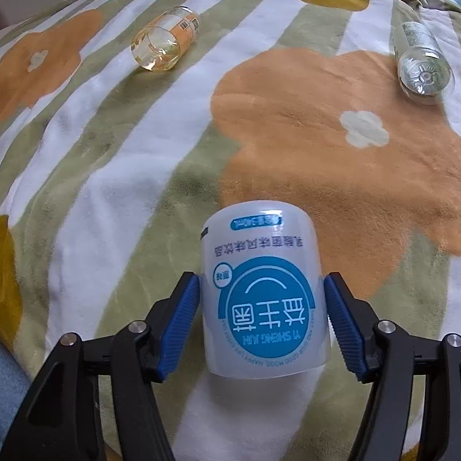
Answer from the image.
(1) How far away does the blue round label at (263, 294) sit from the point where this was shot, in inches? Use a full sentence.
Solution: The blue round label at (263, 294) lies at roughly 3.7 in from the camera.
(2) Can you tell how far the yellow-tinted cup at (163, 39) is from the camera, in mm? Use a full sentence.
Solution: The yellow-tinted cup at (163, 39) sits 202 mm from the camera.
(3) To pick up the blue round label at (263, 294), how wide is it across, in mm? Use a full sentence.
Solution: The blue round label at (263, 294) measures 39 mm across.
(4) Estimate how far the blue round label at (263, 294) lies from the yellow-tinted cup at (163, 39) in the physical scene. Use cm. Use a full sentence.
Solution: The estimated distance from the blue round label at (263, 294) to the yellow-tinted cup at (163, 39) is 26.3 cm.
